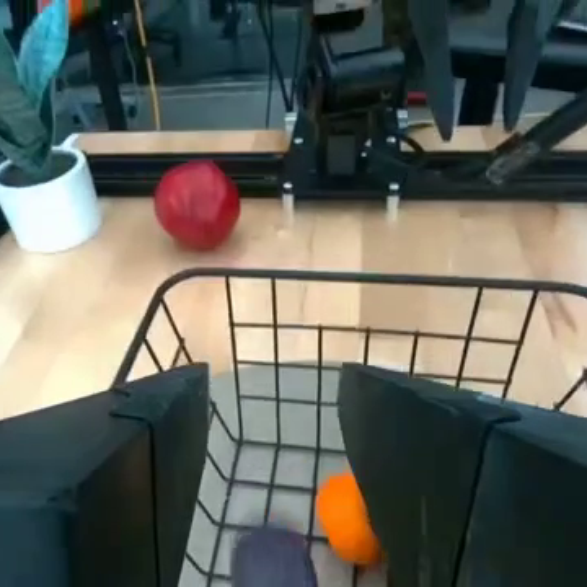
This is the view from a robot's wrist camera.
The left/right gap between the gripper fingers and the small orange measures 4.4 centimeters to the right.
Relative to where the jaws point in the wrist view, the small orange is 13.0 centimeters down.
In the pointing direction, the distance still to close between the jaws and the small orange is 10.7 centimeters.
